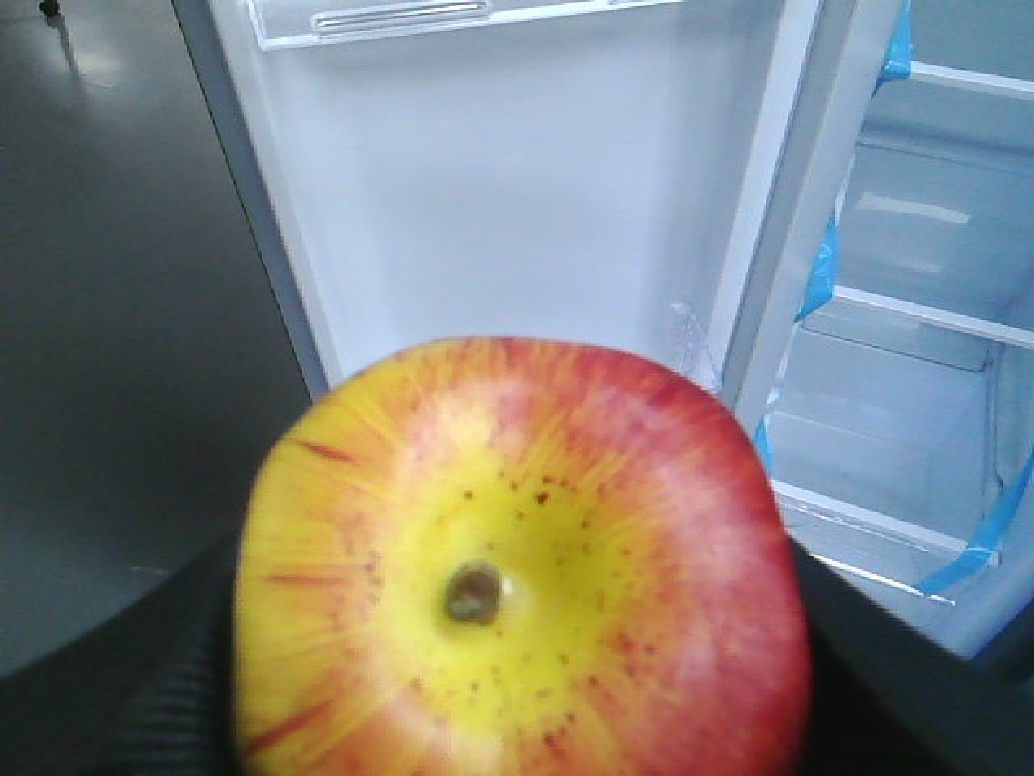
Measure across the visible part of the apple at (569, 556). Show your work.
Physical size ≈ 5.8 cm
Edge pixels: (241, 556), (789, 556)
Apparent size = 789 − 241 = 548 px
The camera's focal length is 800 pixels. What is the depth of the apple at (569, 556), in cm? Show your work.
Depth = focal length × physical size / apparent size = 800 × 5.8 / 548 = 8.5 cm
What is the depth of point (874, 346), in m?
1.238
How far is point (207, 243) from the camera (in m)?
1.980
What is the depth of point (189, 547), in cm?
137.5
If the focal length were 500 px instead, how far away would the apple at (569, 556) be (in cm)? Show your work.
Depth = focal length × physical size / apparent size = 500 × 5.8 / 548 = 5.3 cm
